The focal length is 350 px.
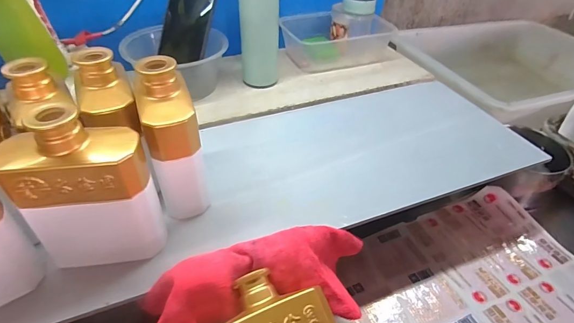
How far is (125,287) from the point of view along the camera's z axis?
1.143 ft

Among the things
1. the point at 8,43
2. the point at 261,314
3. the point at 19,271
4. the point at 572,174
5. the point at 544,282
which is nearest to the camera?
the point at 261,314

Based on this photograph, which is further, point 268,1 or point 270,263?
point 268,1

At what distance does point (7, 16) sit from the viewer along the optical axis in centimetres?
40.3

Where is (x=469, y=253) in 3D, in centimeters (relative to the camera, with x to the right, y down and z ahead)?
(26.8, 13.6, 52.0)

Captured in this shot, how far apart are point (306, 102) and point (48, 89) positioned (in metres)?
0.365

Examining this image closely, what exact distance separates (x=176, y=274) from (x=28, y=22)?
1.110 ft

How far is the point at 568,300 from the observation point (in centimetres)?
47.4

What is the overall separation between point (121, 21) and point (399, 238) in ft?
1.813

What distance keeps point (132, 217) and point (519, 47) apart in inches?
43.17

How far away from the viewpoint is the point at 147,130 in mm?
327

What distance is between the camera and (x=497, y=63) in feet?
3.204

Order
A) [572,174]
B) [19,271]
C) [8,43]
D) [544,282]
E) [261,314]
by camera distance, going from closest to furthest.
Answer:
[261,314], [19,271], [8,43], [544,282], [572,174]

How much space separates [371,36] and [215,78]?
33.1 cm

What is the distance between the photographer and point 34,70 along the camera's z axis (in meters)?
0.334

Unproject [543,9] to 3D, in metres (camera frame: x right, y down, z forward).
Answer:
(0.742, -0.439, 1.014)

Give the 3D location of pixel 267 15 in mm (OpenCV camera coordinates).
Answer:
(-31, -228, 551)

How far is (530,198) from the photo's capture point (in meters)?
0.595

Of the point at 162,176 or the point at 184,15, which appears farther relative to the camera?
the point at 184,15

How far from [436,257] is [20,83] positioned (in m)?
0.546

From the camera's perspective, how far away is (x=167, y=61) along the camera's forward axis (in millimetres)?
348

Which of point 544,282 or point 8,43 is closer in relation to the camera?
point 8,43

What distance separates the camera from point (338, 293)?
35.6cm
